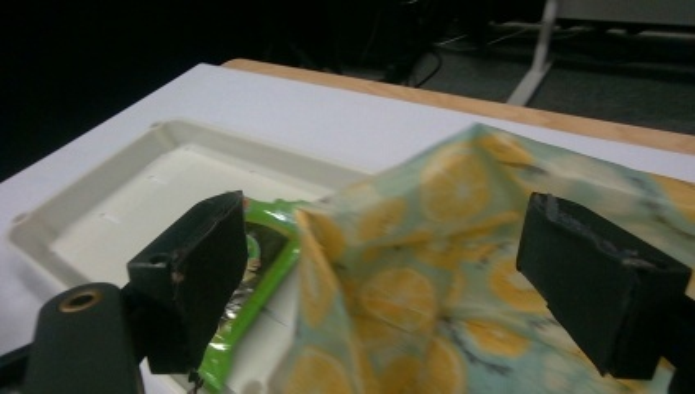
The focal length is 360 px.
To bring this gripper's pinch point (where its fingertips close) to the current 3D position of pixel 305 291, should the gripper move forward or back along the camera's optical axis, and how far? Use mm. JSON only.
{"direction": "forward", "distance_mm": 56}

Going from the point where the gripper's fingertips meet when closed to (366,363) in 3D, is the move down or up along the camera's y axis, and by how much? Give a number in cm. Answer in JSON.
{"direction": "down", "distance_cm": 5.9}

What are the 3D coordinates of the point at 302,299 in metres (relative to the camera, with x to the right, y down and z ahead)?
(-0.021, 0.049, 0.170)

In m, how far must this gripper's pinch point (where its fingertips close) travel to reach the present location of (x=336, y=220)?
0.069

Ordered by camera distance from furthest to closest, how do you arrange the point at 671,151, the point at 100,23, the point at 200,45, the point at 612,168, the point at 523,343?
the point at 200,45 → the point at 100,23 → the point at 671,151 → the point at 523,343 → the point at 612,168

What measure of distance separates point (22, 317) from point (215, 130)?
0.239 metres

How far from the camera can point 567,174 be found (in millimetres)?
176

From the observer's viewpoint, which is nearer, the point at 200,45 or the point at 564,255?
the point at 564,255

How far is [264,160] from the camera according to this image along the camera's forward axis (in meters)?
0.373

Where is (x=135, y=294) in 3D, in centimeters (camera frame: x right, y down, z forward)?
(-3.8, 1.8, 6.4)

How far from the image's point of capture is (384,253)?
0.750ft

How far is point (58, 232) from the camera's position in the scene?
0.364 metres

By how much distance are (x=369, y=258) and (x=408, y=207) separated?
0.049 metres

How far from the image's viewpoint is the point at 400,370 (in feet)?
0.632

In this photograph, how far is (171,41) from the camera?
1166 millimetres

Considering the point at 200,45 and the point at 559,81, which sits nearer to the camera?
the point at 200,45

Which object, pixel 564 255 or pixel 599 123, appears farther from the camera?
pixel 599 123

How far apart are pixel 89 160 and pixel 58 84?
2.198 ft

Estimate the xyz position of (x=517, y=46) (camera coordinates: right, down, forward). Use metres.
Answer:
(0.840, -0.739, 1.749)

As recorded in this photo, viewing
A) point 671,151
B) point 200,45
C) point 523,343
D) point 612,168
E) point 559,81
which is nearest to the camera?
point 612,168

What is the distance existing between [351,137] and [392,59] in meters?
1.378

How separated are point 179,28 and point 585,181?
1.325 m

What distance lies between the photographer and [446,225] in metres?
0.205

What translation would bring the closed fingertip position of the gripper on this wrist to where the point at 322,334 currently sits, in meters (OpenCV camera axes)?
(-0.019, 0.050, 0.035)

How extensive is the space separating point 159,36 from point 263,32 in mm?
477

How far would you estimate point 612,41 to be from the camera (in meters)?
1.664

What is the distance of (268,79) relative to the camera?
1.781 ft
